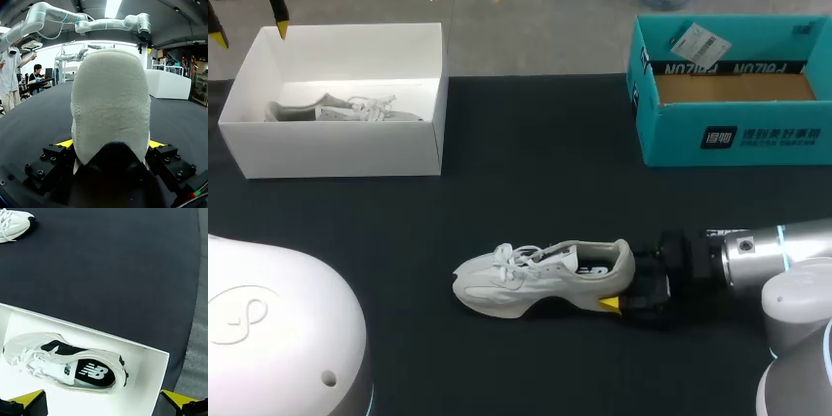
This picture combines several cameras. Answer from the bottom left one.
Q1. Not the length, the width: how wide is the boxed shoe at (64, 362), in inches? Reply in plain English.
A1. For the boxed shoe at (64, 362), the width is 3.2 inches.

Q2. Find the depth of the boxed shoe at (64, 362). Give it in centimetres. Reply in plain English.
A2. The distance between the lens and the boxed shoe at (64, 362) is 28.5 centimetres.

